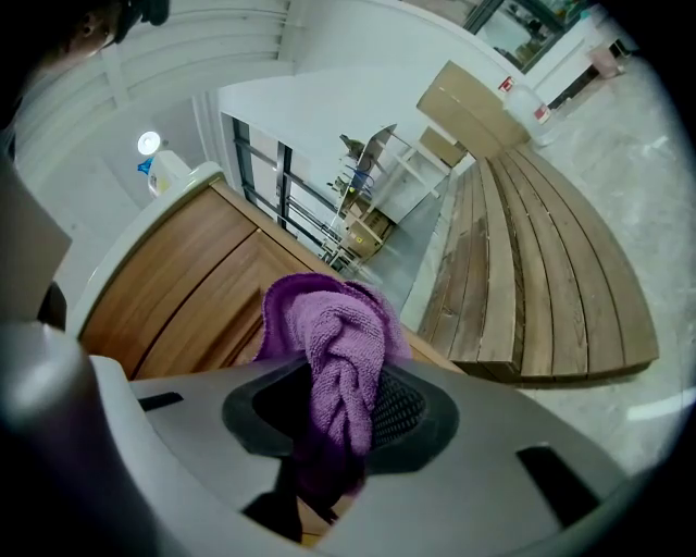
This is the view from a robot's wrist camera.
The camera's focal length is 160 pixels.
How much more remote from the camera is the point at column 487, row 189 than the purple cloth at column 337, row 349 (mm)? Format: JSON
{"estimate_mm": 649}
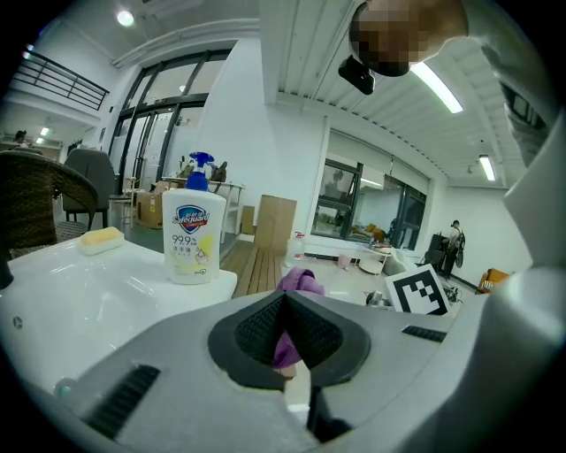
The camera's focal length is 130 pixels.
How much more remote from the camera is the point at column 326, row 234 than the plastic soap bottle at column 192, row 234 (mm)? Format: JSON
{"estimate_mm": 2528}
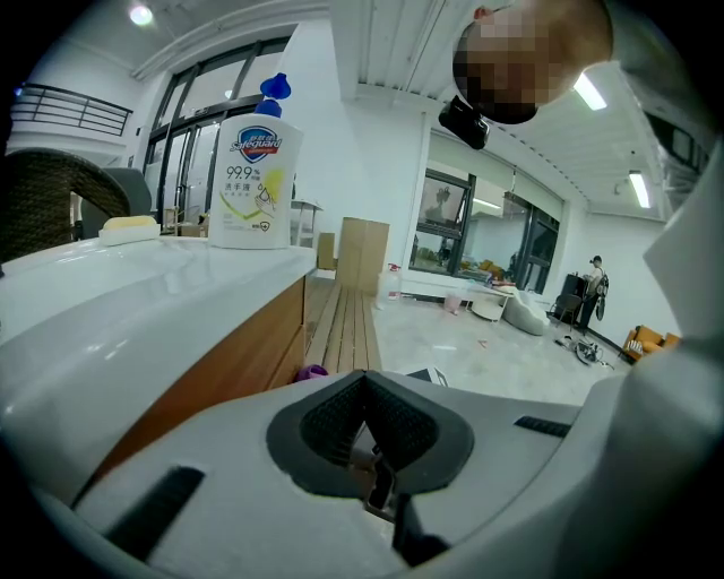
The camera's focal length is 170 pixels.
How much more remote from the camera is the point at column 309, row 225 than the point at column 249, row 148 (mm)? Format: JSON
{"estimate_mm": 1773}
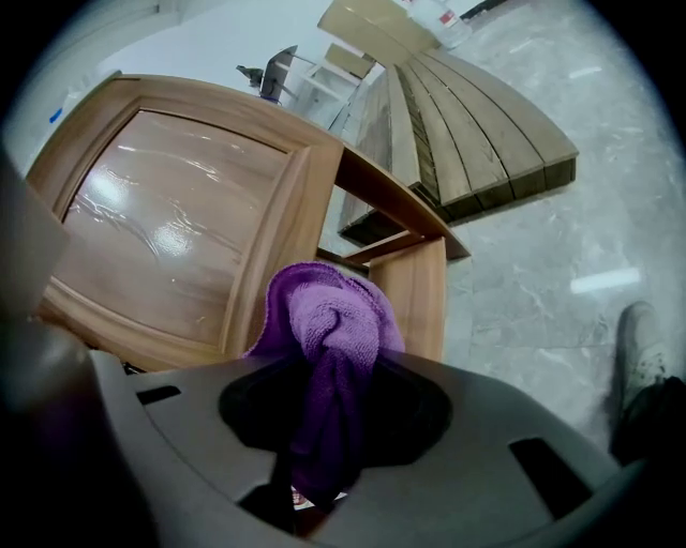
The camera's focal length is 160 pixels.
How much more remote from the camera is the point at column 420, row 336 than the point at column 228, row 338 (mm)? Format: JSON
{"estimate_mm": 183}
